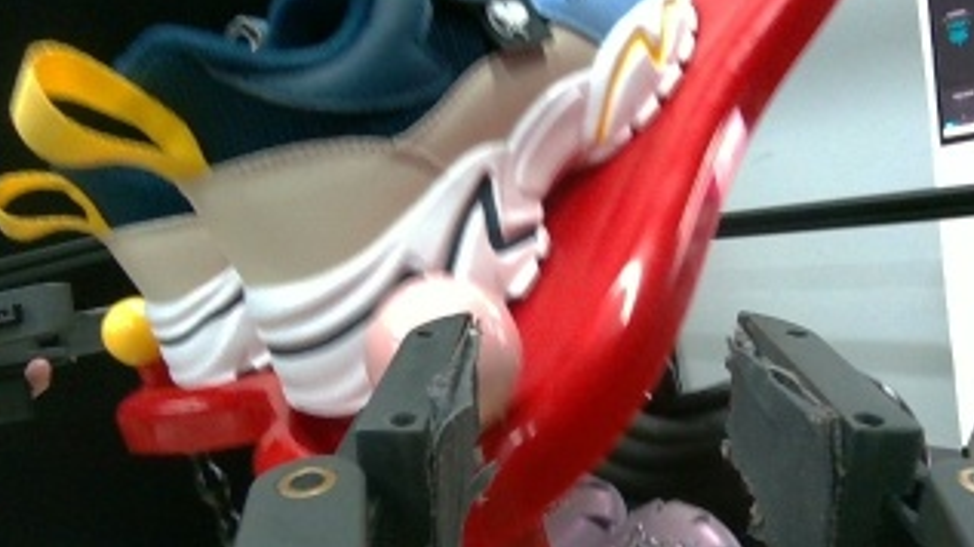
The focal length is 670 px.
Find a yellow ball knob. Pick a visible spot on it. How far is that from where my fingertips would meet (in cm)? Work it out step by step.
Where the fingertips would meet: at (601, 366), depth ≈ 11.2 cm
Yellow ball knob: at (127, 330), depth ≈ 30.3 cm
Forward = object depth - fingertip depth = 30.3 - 11.2 = 19.1 cm
Right of the fingertips ≈ -20.1 cm
Down from the fingertips ≈ -0.5 cm
Distance = √(forward² + right² + down²) = √(19.1² + (-20.1)² + (-0.5)²) = 27.7 cm
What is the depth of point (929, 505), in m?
0.066
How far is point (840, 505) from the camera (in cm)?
7.4
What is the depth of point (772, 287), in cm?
171.6
